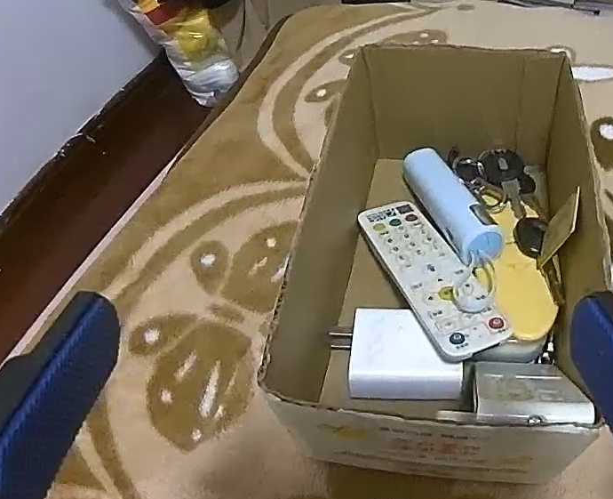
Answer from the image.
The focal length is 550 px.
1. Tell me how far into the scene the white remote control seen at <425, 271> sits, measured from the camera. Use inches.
~12.6in
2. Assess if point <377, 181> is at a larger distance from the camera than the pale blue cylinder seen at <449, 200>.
Yes
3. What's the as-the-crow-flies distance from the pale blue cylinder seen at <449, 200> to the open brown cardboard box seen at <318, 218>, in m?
~0.095m
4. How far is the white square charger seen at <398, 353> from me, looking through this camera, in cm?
~30.0cm
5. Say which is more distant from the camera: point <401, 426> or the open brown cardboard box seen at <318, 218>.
The open brown cardboard box seen at <318, 218>
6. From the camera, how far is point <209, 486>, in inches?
~12.0in
